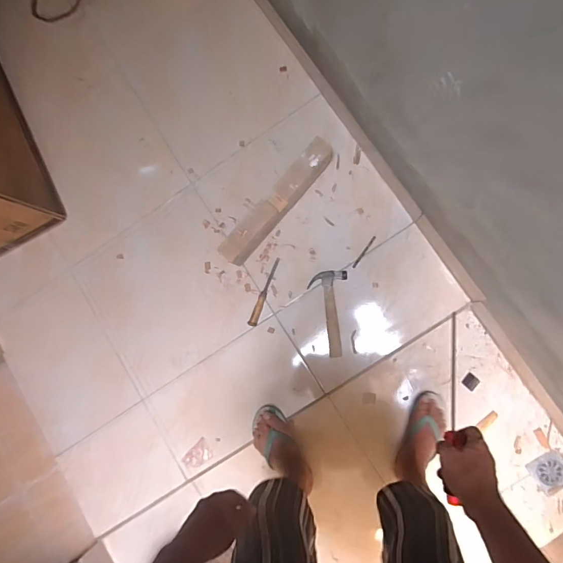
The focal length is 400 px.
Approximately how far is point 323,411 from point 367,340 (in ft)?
0.811

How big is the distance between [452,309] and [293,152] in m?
0.669

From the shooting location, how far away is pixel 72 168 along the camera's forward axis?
4.396ft

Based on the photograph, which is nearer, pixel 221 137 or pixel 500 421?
pixel 500 421

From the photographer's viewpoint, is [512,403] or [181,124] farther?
[181,124]

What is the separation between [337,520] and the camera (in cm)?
119.9

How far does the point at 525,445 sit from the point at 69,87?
183.1 cm

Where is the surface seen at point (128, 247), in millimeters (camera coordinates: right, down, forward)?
(-500, -111, 1311)

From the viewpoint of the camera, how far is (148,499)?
124.5cm

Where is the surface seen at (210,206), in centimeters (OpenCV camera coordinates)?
(-22.1, -23.7, 126.1)

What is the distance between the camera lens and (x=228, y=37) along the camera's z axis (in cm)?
128.9

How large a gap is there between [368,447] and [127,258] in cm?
95.9

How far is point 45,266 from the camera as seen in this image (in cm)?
129.9

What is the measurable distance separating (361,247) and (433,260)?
0.215m

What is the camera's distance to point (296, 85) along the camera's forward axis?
4.099 feet

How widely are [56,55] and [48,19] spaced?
0.423 ft

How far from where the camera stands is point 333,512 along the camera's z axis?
1204 mm

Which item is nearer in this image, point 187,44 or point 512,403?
point 512,403

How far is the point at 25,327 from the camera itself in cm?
132.0

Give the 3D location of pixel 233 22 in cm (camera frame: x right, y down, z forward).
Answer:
(-15.3, -83.7, 128.6)

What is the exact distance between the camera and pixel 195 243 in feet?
4.149
